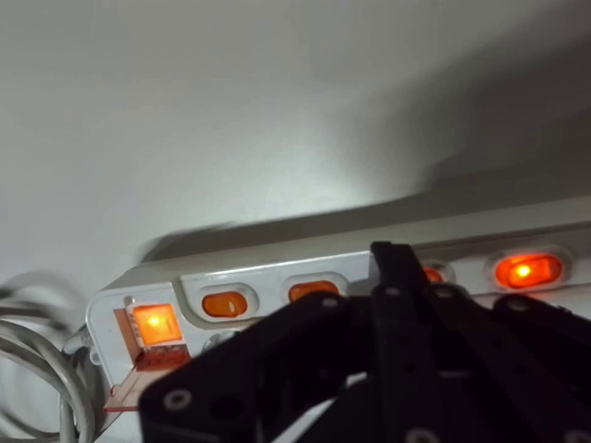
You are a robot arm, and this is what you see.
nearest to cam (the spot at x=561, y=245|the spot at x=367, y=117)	the spot at x=561, y=245
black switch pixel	not in frame
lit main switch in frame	1
